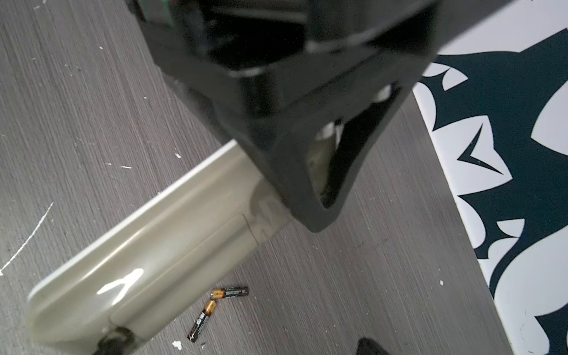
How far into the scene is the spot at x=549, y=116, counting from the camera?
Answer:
45.7 centimetres
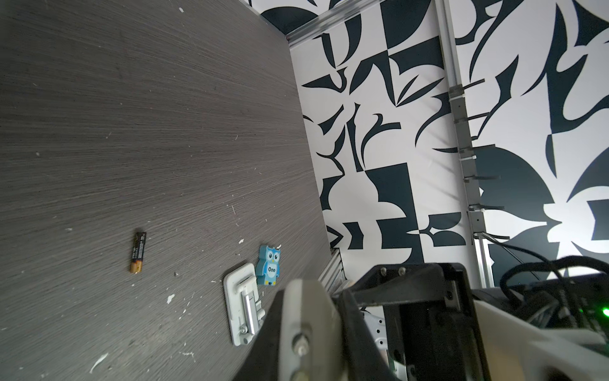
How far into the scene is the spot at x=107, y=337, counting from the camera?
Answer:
22.1 centimetres
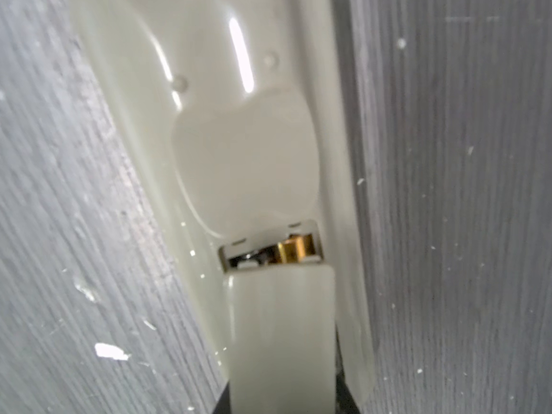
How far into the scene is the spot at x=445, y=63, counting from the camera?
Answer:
8.5 centimetres
